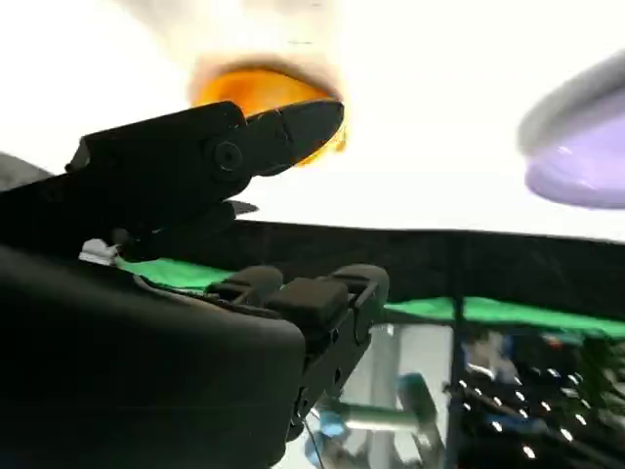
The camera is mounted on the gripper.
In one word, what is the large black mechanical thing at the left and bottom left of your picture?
Gripper
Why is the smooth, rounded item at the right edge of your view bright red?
It isn't bright red; it is pale purple.
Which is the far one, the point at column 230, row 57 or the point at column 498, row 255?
The point at column 498, row 255
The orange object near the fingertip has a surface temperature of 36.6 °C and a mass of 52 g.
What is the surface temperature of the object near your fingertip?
36.6 °C
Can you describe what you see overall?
My black gripper reaches in from the left over a bright white surface, near a blurry orange object. A pale purple item is at the right edge. Below the white surface are a dark band, some green strips, and a blurry background with robot-arm-like parts and small bright lights.
